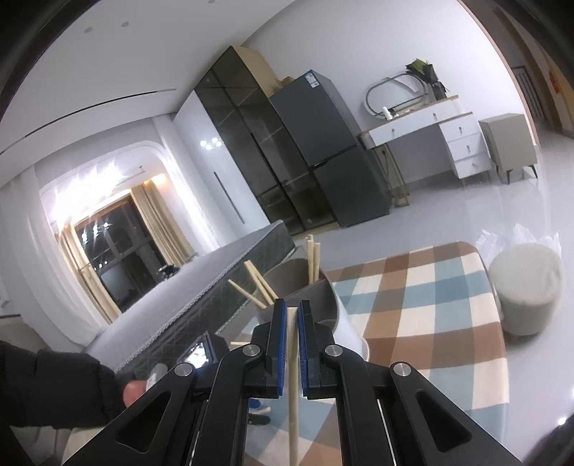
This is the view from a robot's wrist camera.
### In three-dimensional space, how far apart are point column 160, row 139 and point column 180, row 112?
Roughly 1.6 feet in a straight line.

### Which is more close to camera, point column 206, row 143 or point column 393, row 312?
Point column 393, row 312 sits closer.

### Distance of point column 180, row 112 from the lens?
I'd estimate 7.2 feet.

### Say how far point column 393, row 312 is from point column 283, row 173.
Just about 6.4 feet.

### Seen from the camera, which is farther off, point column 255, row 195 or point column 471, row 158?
That would be point column 255, row 195.

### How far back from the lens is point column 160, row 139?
It's 7.7 feet away.

